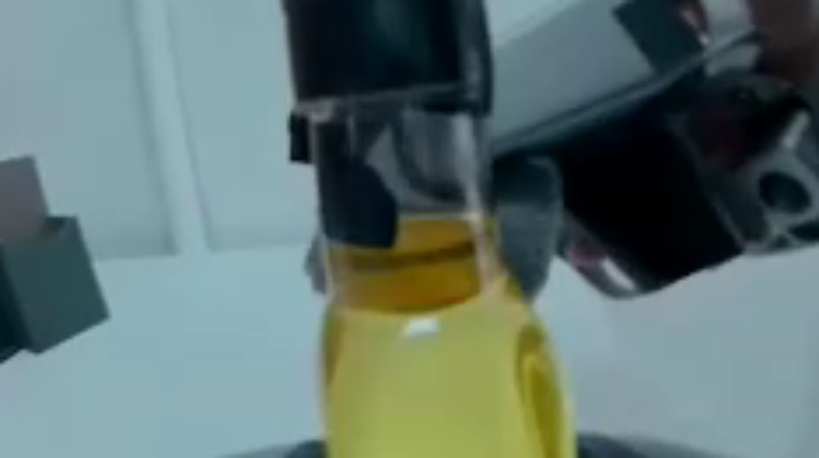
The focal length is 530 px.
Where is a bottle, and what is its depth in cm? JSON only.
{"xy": [446, 393], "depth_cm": 7.4}
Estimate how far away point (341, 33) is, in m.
0.069
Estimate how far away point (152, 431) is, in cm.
27.5
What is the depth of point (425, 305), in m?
0.075
